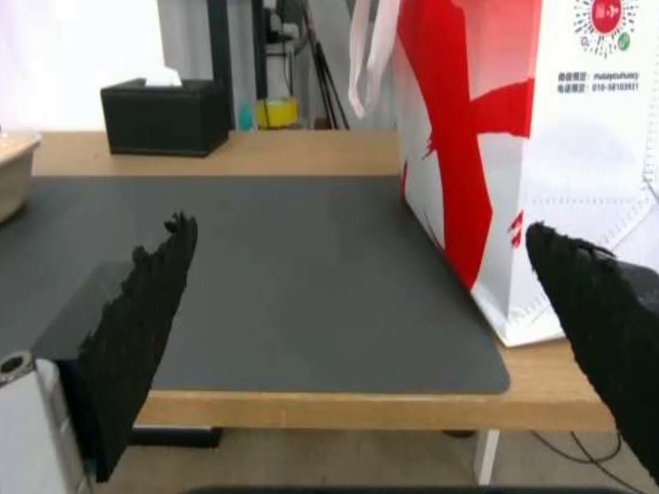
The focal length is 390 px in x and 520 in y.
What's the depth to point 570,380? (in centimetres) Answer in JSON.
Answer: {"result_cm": 30.6}
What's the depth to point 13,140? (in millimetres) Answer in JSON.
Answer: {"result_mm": 586}
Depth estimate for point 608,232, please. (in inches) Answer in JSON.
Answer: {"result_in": 11.7}
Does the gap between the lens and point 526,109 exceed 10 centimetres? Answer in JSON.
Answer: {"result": true}
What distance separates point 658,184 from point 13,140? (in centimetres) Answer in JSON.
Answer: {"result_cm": 79.2}
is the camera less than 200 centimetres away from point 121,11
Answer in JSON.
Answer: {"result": true}
